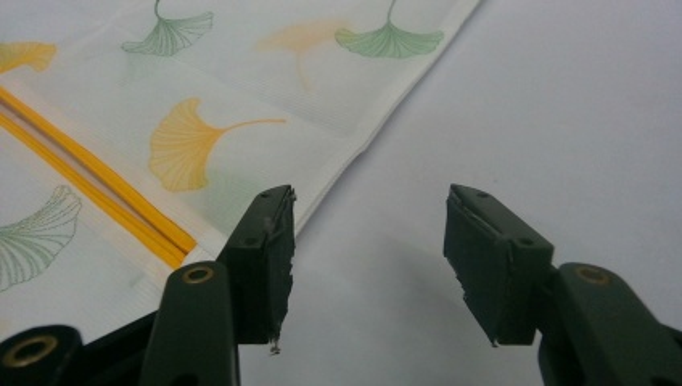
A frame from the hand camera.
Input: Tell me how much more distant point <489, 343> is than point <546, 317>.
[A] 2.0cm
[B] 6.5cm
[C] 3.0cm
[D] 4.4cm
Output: D
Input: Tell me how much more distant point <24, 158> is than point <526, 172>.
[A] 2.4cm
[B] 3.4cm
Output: A
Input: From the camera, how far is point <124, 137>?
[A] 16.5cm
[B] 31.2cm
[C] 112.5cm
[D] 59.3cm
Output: A
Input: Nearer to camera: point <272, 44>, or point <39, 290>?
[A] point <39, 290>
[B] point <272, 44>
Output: A
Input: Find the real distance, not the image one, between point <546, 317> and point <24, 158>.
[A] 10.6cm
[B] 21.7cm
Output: B
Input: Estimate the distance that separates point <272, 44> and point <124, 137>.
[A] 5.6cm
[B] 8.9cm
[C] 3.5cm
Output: B
